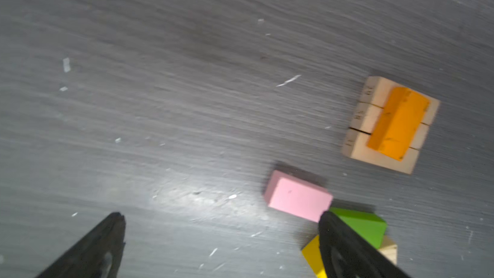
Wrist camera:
<question>In the camera's view, which direction should the gripper travel to get farther from the green block at (366, 223), left or right? Format: JSON</question>
<answer>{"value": "left"}</answer>
<question>If y grows downward from the top of the photo, does the plain cube at (293, 195) have a smaller y than the orange block at (406, 104)? Format: JSON</question>
<answer>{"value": "no"}</answer>
<question>From the camera's view, can you rule out the orange block at (406, 104) being to the left of the plain cube at (293, 195)? Format: JSON</question>
<answer>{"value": "yes"}</answer>
<question>Sweeping the plain cube at (293, 195) away from the orange block at (406, 104) means moving it which way in the image, left or right? Format: JSON</question>
<answer>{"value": "left"}</answer>
<question>Is the gripper's horizontal pixel coordinate larger or smaller than the green block at (366, 223)'s, when x is measured from the left edge of the camera image? Format: JSON</question>
<answer>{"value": "smaller"}</answer>
